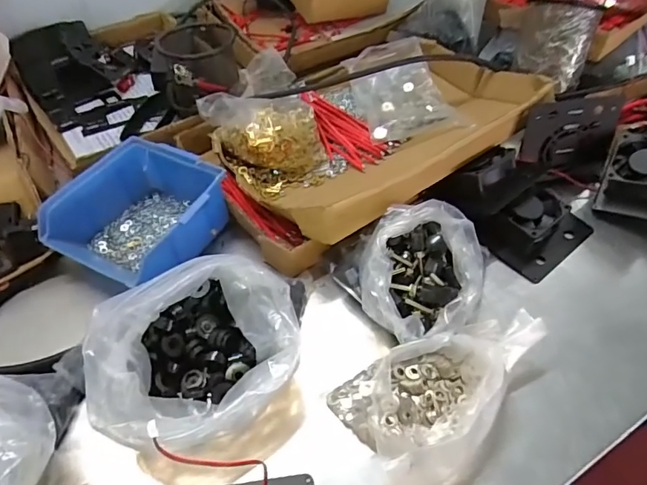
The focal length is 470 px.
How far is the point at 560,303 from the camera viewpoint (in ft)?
1.346

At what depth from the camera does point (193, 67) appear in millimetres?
656

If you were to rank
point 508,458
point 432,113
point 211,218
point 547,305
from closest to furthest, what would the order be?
point 508,458 < point 547,305 < point 211,218 < point 432,113

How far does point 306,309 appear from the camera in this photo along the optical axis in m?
0.420

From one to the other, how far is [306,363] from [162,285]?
0.139 meters

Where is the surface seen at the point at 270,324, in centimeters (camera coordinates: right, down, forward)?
(-4.0, 6.1, 35.4)

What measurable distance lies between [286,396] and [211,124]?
0.304m

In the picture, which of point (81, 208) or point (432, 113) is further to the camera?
point (432, 113)

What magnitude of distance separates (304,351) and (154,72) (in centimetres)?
41.8

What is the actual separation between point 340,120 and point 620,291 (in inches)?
13.07

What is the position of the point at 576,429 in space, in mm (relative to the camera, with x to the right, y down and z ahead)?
(179, 133, 336)

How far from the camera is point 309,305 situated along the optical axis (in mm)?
421

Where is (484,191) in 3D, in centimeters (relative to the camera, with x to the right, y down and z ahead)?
(15.3, -4.8, 45.1)

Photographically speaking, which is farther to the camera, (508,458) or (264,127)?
(264,127)

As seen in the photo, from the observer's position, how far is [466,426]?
0.298 m

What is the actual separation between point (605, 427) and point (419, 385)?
130 millimetres

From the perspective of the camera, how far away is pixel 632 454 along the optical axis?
0.750 meters

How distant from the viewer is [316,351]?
407mm

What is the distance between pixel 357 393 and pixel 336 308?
88 millimetres

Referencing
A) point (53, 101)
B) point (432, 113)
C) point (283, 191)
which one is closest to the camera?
point (283, 191)

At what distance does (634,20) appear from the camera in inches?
25.46

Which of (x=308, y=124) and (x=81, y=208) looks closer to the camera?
(x=81, y=208)

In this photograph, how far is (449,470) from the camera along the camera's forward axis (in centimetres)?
29.9
